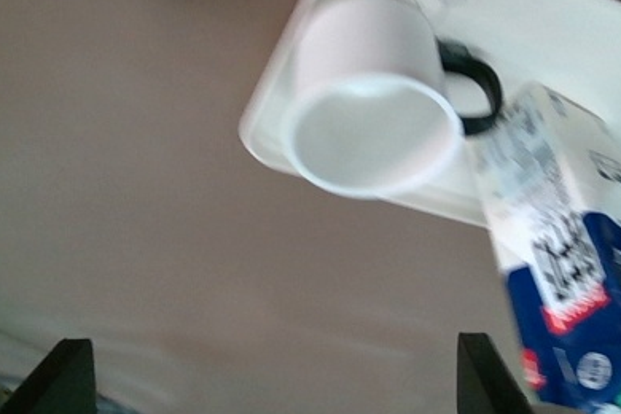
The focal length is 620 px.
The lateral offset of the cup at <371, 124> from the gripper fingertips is 44 mm to the right.
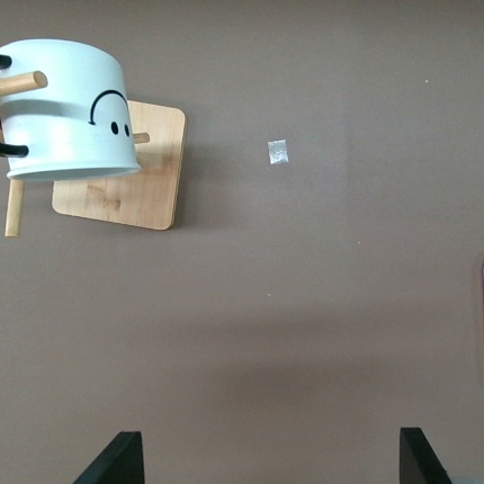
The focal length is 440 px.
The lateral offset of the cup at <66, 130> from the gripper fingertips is 152 mm to the left.
